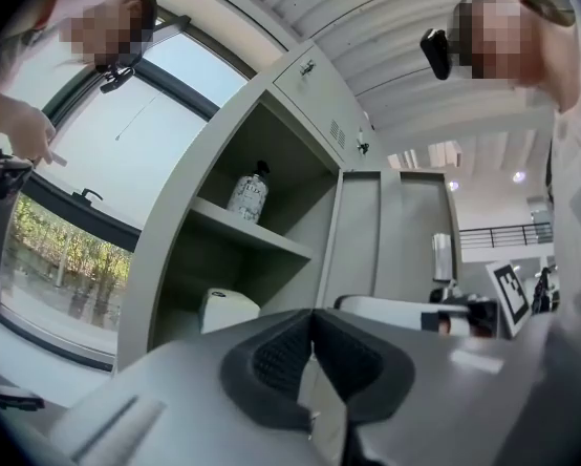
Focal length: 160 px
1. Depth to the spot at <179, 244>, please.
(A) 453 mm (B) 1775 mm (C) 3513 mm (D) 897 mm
(A)
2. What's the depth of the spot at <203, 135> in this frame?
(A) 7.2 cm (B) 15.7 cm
(B)
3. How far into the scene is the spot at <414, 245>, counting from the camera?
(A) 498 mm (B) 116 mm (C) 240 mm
(C)
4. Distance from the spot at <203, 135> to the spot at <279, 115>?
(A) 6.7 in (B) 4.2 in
(A)
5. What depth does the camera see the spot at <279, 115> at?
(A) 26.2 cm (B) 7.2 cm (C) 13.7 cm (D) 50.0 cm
(A)
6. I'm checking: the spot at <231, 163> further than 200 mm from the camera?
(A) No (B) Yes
(B)
